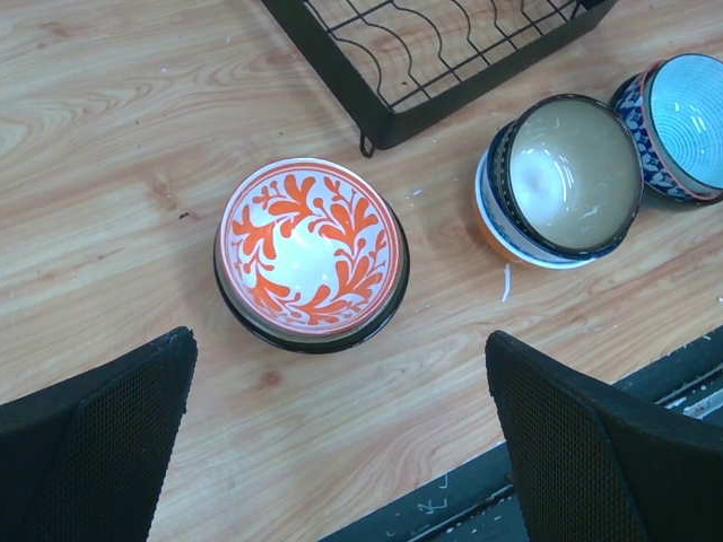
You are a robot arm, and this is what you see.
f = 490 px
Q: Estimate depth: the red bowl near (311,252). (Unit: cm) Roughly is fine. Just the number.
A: 35
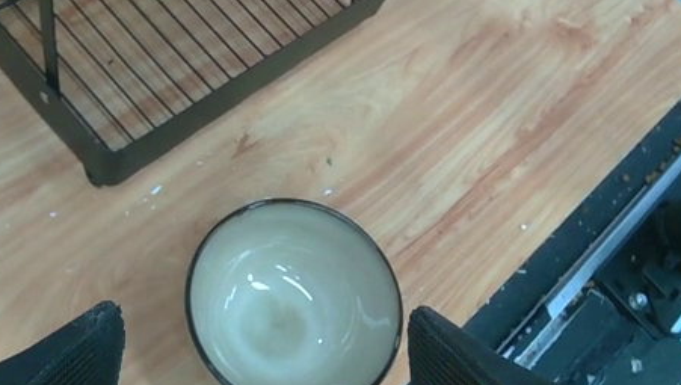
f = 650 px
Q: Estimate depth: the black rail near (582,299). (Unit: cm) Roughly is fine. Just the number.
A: 53
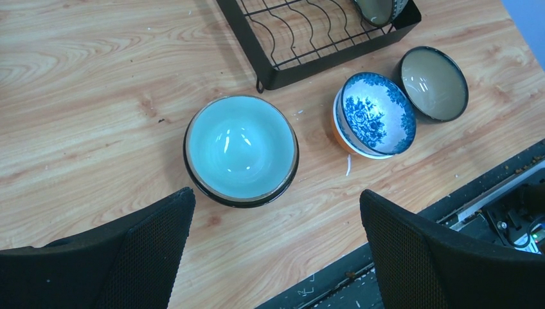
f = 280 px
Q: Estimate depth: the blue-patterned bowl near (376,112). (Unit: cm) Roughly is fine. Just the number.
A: 41
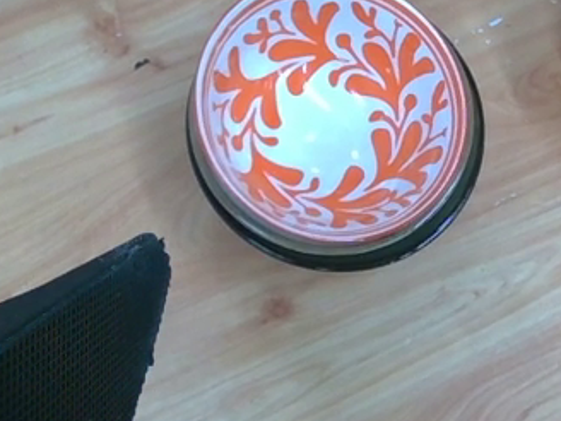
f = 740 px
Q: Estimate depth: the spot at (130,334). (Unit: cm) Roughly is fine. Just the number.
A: 14
